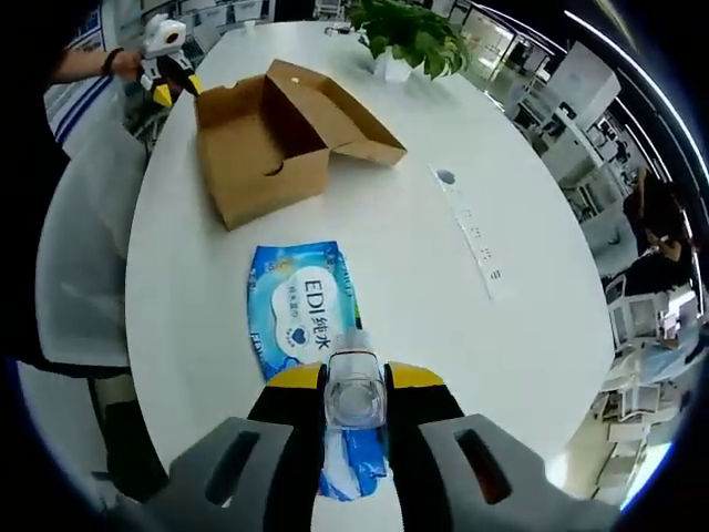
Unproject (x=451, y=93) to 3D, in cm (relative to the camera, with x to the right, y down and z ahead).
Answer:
(34.2, -60.1, 62.2)

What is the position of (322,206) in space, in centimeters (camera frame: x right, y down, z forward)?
(-4.8, -8.1, 33.4)

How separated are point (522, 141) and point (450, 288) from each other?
738 mm

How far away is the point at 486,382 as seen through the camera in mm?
276

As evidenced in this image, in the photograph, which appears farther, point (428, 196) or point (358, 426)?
point (428, 196)

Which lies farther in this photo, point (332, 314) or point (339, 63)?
point (339, 63)

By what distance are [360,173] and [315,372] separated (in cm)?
34.1

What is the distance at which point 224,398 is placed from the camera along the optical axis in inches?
8.34

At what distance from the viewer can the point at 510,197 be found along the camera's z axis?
1.451 ft

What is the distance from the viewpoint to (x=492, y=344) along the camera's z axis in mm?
301

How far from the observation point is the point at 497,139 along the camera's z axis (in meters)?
0.553

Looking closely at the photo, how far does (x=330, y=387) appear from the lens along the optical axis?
0.296 feet

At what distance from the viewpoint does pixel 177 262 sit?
0.852 feet

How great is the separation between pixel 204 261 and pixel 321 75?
1.502ft

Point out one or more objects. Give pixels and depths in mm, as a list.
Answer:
- white strip (471, 233): 371 mm
- blue wipes pack (301, 321): 228 mm

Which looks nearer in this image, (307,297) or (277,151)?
(307,297)

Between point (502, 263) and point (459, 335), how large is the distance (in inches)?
6.61

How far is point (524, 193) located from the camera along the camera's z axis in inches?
18.44
